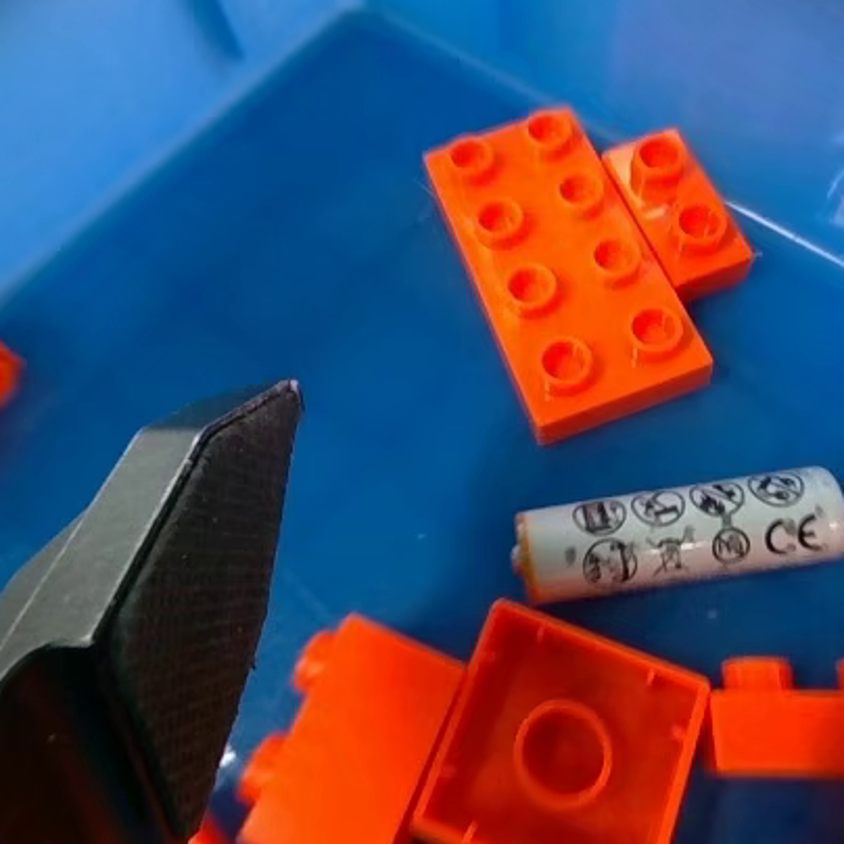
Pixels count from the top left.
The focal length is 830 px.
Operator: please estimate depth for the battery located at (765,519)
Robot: 127 mm.
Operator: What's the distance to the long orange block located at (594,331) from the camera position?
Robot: 145 mm.
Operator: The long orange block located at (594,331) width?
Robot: 31 mm.
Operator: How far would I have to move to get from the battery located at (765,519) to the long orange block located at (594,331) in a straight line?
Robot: 42 mm.
